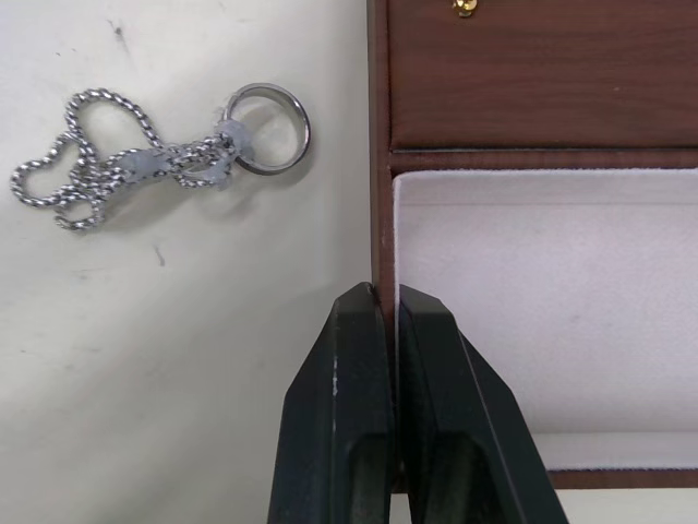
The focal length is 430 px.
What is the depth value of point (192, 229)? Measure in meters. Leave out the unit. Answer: 0.098
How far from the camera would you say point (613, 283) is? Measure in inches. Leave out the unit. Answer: 4.2
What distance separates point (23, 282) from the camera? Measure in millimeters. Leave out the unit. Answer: 91
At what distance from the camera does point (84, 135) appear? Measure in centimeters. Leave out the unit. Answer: 9.5
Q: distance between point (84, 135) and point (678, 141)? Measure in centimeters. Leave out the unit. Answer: 12.9
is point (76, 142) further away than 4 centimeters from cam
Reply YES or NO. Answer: YES.
